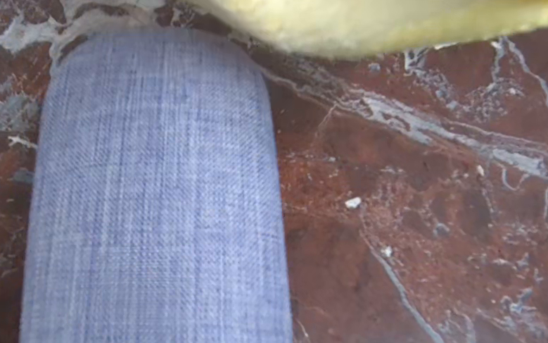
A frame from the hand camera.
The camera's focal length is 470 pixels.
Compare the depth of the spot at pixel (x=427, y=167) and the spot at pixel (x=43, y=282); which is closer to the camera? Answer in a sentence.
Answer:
Comparing how far the spot at pixel (x=427, y=167) and the spot at pixel (x=43, y=282) are from the camera, the nearer is the spot at pixel (x=43, y=282).
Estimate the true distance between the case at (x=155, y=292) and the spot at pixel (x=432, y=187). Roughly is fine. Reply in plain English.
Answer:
Straight-line distance, the case at (x=155, y=292) to the spot at pixel (x=432, y=187): 0.11 meters.
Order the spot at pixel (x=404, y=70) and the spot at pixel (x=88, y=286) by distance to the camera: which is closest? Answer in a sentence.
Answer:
Out of the spot at pixel (x=404, y=70) and the spot at pixel (x=88, y=286), closest to the camera is the spot at pixel (x=88, y=286).
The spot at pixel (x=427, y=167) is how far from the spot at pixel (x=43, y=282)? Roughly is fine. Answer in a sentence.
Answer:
The 3D distance between the spot at pixel (x=43, y=282) and the spot at pixel (x=427, y=167) comes to 0.13 meters.
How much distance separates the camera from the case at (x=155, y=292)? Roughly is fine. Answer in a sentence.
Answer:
The range from the camera to the case at (x=155, y=292) is 0.09 meters.
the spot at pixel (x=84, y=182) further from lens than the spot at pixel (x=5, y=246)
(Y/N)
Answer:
N.
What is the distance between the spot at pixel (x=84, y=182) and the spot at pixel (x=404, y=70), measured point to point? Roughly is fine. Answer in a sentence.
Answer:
Taking depth into account, the spot at pixel (x=84, y=182) and the spot at pixel (x=404, y=70) are 0.13 meters apart.
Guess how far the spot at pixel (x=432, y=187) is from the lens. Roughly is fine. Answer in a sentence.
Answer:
The z-distance from the camera to the spot at pixel (x=432, y=187) is 0.17 meters.
